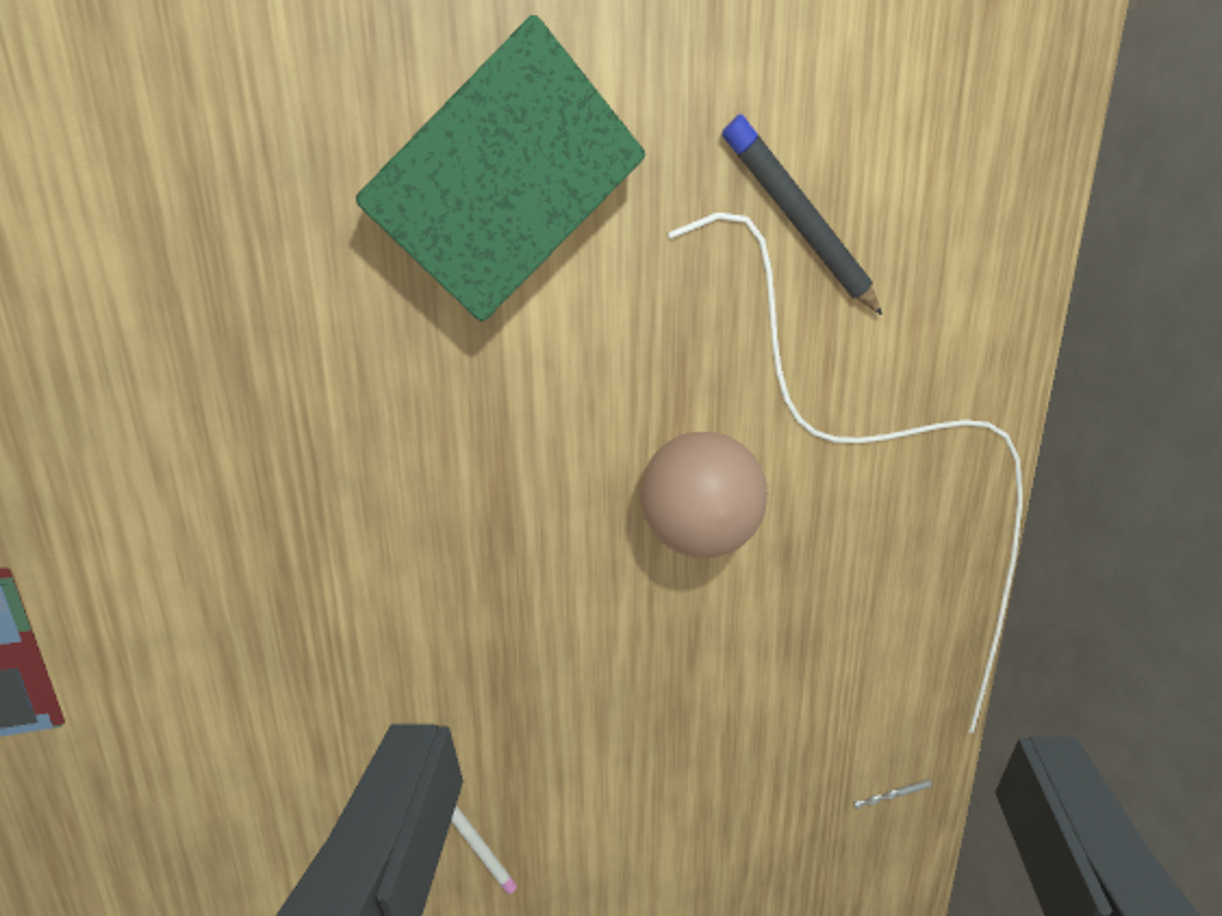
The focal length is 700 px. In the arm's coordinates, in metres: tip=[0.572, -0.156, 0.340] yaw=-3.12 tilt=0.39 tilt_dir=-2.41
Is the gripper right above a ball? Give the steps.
Ball: pixel (704, 493)
Spot straight below the gripper: (556, 430)
Gap right in the picture ≈ 0.062 m
Gap up in the picture ≈ -0.019 m
Picture right, in the arm's axes = (cos(yaw), sin(yaw)) = (cos(-3.12), sin(-3.12)) = (-1.000, -0.022)
Picture up, in the arm's axes = (-sin(yaw), cos(yaw)) = (0.022, -1.000)
Move = gap right × picture right + gap up × picture up = 0.062 × (-1.000, -0.022) + (-0.019) × (0.022, -1.000) = (-0.062, 0.018) m
New position = tip + move = (0.572, -0.156) + (-0.062, 0.018) = (0.510, -0.138) m
Length of the move = √((-0.062)² + 0.018²) = 0.065 m
Lined up (within 0.02 m)? 0.065 ≥ 0.02, so no
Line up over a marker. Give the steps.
Marker: pixel (799, 209)
Spot straight below the gripper: (556, 430)
Gap right in the picture ≈ 0.125 m
Gap up in the picture ≈ 0.110 m
Picture right, in the arm's axes = (cos(yaw), sin(yaw)) = (cos(-3.12), sin(-3.12)) = (-1.000, -0.022)
Picture up, in the arm's axes = (-sin(yaw), cos(yaw)) = (0.022, -1.000)
Move = gap right × picture right + gap up × picture up = 0.125 × (-1.000, -0.022) + 0.110 × (0.022, -1.000) = (-0.123, -0.113) m
New position = tip + move = (0.572, -0.156) + (-0.123, -0.113) = (0.449, -0.269) m
Length of the move = √((-0.123)² + (-0.113)²) = 0.167 m
Lined up before moving (within 0.02 m)? 0.167 ≥ 0.02, so no
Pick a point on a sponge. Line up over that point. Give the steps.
Sponge: pixel (502, 170)
Spot straight below the gripper: (556, 430)
Gap right in the picture ≈ -0.021 m
Gap up in the picture ≈ 0.119 m
Picture right, in the arm's axes = (cos(yaw), sin(yaw)) = (cos(-3.12), sin(-3.12)) = (-1.000, -0.022)
Picture up, in the arm's axes = (-sin(yaw), cos(yaw)) = (0.022, -1.000)
Move = gap right × picture right + gap up × picture up = -0.021 × (-1.000, -0.022) + 0.119 × (0.022, -1.000) = (0.024, -0.119) m
New position = tip + move = (0.572, -0.156) + (0.024, -0.119) = (0.596, -0.275) m
Length of the move = √(0.024² + (-0.119)²) = 0.121 m
Lined up before moving (within 0.02 m)? 0.121 ≥ 0.02, so no
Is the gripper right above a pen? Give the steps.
Pen: pixel (482, 851)
Spot straight below the gripper: (556, 430)
Gap right in the picture ≈ -0.057 m
Gap up in the picture ≈ -0.262 m
Picture right, in the arm's axes = (cos(yaw), sin(yaw)) = (cos(-3.12), sin(-3.12)) = (-1.000, -0.022)
Picture up, in the arm's axes = (-sin(yaw), cos(yaw)) = (0.022, -1.000)
Move = gap right × picture right + gap up × picture up = -0.057 × (-1.000, -0.022) + (-0.262) × (0.022, -1.000) = (0.051, 0.263) m
New position = tip + move = (0.572, -0.156) + (0.051, 0.263) = (0.623, 0.107) m
Length of the move = √(0.051² + 0.263²) = 0.268 m
Lined up (within 0.02 m)? 0.268 ≥ 0.02, so no
